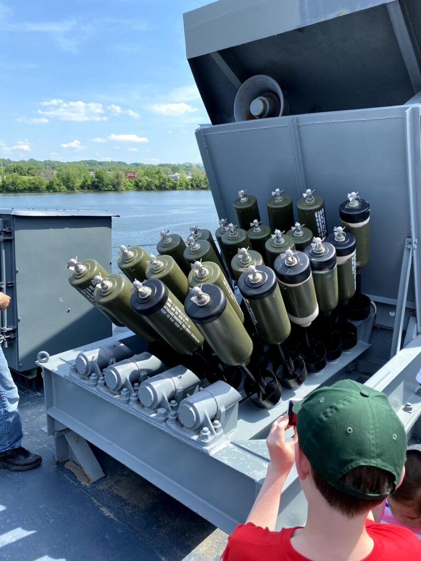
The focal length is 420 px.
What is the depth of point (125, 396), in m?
2.100
